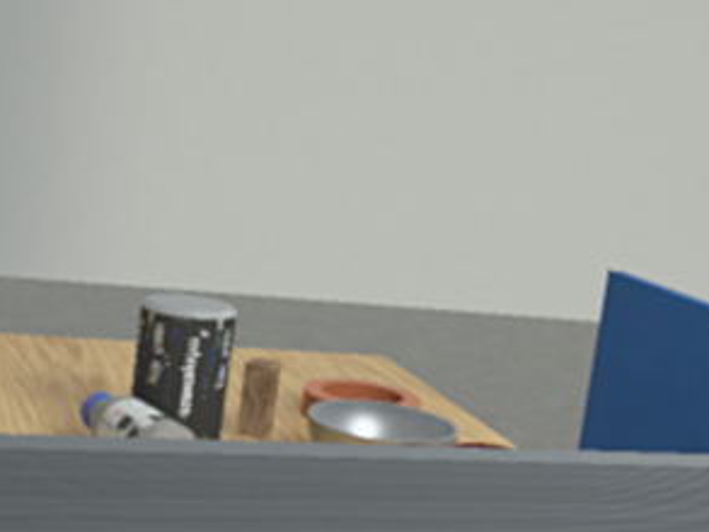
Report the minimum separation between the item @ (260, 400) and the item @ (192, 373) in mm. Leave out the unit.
21
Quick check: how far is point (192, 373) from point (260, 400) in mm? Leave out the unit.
88
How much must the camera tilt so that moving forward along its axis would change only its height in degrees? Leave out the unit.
82
